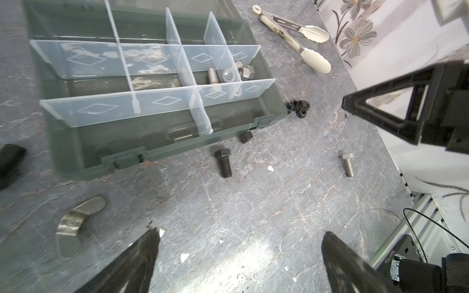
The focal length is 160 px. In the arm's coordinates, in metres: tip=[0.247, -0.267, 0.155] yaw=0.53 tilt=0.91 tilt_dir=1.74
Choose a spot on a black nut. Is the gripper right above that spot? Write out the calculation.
Black nut: at (300, 113)
Going straight down, the gripper lands at: (192, 223)
Error right in the image ≈ 0.208 m
Error up in the image ≈ 0.200 m
Image right, in the arm's axes = (cos(yaw), sin(yaw)) = (cos(0.53), sin(0.53)) = (0.863, 0.506)
Image up, in the arm's axes = (-sin(yaw), cos(yaw)) = (-0.506, 0.863)
Move = error right × image right + error up × image up = 0.208 × (0.863, 0.506) + 0.200 × (-0.506, 0.863) = (0.078, 0.278) m
Target = tip + move = (0.247, -0.267) + (0.078, 0.278) = (0.325, 0.011) m
Distance to move = √(0.078² + 0.278²) = 0.289 m
Lined up (within 0.02 m)? 0.289 ≥ 0.02, so no
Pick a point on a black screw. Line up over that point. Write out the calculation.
Black screw: at (222, 154)
Going straight down, the gripper lands at: (192, 223)
Error right in the image ≈ 0.031 m
Error up in the image ≈ 0.088 m
Image right, in the arm's axes = (cos(yaw), sin(yaw)) = (cos(0.53), sin(0.53)) = (0.863, 0.506)
Image up, in the arm's axes = (-sin(yaw), cos(yaw)) = (-0.506, 0.863)
Move = error right × image right + error up × image up = 0.031 × (0.863, 0.506) + 0.088 × (-0.506, 0.863) = (-0.018, 0.092) m
Target = tip + move = (0.247, -0.267) + (-0.018, 0.092) = (0.229, -0.175) m
Distance to move = √((-0.018)² + 0.092²) = 0.094 m
Lined up before moving (within 0.02 m)? 0.094 ≥ 0.02, so no
